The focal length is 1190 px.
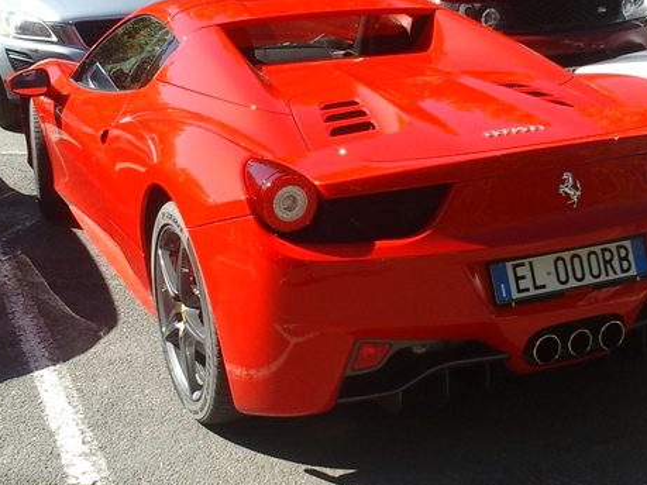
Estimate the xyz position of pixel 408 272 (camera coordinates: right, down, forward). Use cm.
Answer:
(23, 8, 329)

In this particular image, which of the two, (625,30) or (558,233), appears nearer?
(558,233)

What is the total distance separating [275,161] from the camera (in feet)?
11.1

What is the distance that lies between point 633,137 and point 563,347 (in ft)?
2.17

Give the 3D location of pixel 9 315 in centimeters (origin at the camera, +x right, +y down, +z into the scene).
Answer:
(-136, 31, 523)

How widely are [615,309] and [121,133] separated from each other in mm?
1948

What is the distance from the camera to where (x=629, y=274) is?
354 cm

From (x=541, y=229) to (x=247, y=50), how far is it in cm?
167

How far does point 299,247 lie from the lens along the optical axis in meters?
3.28

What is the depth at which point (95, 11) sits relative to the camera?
8447 mm

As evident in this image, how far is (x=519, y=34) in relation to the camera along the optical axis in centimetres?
739

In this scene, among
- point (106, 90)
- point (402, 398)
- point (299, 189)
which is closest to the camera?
point (299, 189)

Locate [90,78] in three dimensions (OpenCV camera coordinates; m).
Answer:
(-1.04, -0.74, 5.40)

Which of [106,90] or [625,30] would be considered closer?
[106,90]

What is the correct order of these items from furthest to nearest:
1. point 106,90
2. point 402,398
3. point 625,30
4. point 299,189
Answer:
point 625,30 → point 106,90 → point 402,398 → point 299,189

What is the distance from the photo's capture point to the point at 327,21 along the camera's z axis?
4.85 metres

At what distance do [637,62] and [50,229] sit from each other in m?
3.22

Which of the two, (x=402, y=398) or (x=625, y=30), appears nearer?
(x=402, y=398)

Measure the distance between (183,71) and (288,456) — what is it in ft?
4.73

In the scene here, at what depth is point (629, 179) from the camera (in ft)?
11.6

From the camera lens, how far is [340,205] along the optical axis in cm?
332

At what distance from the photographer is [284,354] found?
3.37 metres

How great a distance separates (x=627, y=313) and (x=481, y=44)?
1522mm
